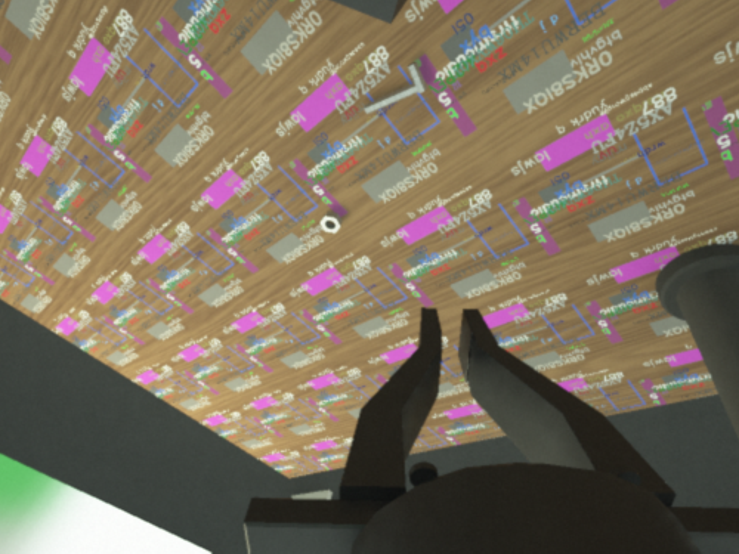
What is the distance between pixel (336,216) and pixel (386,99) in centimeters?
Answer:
13.8
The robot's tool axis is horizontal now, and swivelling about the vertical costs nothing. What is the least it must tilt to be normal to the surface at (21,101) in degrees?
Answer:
90
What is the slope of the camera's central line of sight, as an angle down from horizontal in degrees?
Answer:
46
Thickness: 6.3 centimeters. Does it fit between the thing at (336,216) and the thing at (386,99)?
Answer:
yes
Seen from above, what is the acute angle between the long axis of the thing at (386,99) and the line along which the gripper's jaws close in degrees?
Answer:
27
